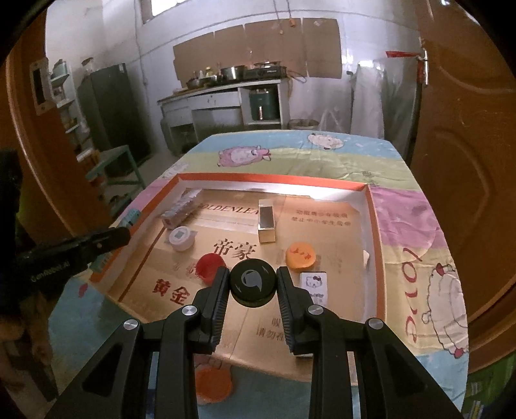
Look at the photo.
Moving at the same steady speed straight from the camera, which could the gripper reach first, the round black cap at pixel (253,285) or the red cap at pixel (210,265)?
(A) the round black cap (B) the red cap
A
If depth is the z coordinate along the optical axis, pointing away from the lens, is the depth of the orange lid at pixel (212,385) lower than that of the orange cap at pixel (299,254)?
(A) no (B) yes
B
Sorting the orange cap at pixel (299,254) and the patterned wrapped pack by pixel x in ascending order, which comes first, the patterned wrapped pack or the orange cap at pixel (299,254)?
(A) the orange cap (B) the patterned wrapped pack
B
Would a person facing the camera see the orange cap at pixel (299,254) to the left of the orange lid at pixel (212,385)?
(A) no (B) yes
B
